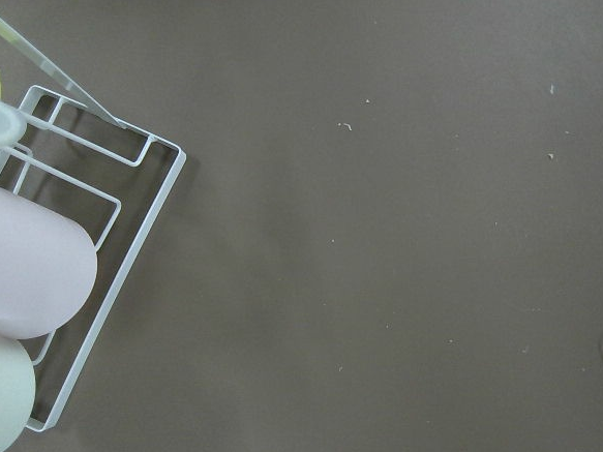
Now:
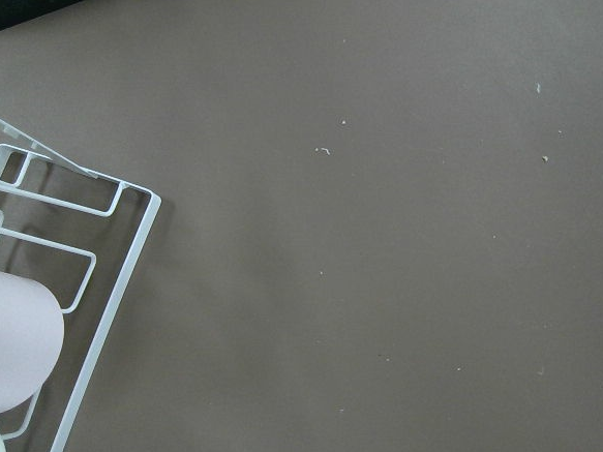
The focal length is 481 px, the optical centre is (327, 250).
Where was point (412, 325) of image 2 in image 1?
[412, 297]
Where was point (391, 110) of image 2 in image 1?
[413, 94]
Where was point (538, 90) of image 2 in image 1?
[551, 91]
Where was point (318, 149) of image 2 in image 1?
[340, 124]
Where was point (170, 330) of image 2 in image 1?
[186, 280]
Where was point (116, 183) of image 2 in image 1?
[145, 136]
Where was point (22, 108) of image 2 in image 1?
[56, 52]
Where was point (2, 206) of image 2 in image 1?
[31, 145]
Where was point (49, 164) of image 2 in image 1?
[79, 111]
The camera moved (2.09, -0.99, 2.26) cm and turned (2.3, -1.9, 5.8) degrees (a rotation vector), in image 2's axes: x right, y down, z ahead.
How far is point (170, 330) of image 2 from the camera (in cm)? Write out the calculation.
In image 1: (186, 280)
Lens distortion: small
With the camera's turn undone = (186, 280) rotated by (-2.3, 1.9, -5.8) degrees = (207, 312)
Disparity in x = 207 − 170 = 37 px
Pixels from centre = 207 − 327 = -120 px
Depth = (focal length × move right − pixels from centre × move ahead) / disparity = (481 × 2.09 − (-120) × 2.26) / 37 = (1005.29 − (-271.2)) / 37 = 1276.49 / 37 = 34.5 cm
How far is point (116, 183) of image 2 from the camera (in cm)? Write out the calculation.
In image 1: (145, 136)
Lens distortion: small
With the camera's turn undone = (145, 136) rotated by (-2.3, 1.9, -5.8) degrees = (155, 175)
Disparity in x = 155 − 116 = 39 px
Pixels from centre = 155 − 327 = -172 px
Depth = (focal length × move right − pixels from centre × move ahead) / disparity = (481 × 2.09 − (-172) × 2.26) / 39 = (1005.29 − (-388.72)) / 39 = 1394.01 / 39 = 35.7 cm
